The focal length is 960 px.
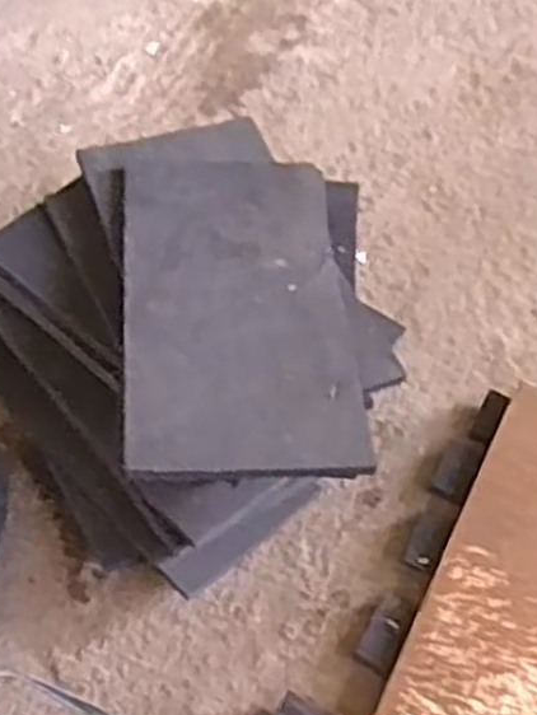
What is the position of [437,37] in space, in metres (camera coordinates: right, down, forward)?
(0.197, -0.376, 1.134)

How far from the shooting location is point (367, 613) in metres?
0.752

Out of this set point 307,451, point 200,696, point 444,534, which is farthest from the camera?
point 444,534

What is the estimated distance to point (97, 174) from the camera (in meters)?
0.771

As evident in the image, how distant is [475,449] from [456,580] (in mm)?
131

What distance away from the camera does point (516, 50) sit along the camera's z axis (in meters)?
1.130

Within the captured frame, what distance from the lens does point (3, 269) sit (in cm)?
78.4

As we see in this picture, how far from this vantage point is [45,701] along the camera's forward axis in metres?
0.704

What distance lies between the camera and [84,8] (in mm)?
1155

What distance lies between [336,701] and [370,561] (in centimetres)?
11.4

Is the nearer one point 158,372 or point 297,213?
point 158,372

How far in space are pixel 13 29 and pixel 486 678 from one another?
881 mm

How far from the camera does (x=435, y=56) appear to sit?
111.1 cm

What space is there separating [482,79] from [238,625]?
682mm

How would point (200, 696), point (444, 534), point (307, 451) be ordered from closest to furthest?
point (307, 451) < point (200, 696) < point (444, 534)

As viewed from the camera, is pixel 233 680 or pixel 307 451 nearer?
pixel 307 451

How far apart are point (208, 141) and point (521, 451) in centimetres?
36.6

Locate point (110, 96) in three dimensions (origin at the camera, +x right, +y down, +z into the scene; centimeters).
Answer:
(-18.0, -29.8, 107.2)

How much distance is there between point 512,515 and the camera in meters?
0.785

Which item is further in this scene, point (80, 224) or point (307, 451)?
point (80, 224)

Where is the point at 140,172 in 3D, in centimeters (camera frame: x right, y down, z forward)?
(-10.2, -14.8, 75.6)

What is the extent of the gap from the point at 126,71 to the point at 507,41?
447 mm

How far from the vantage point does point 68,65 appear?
3.565ft
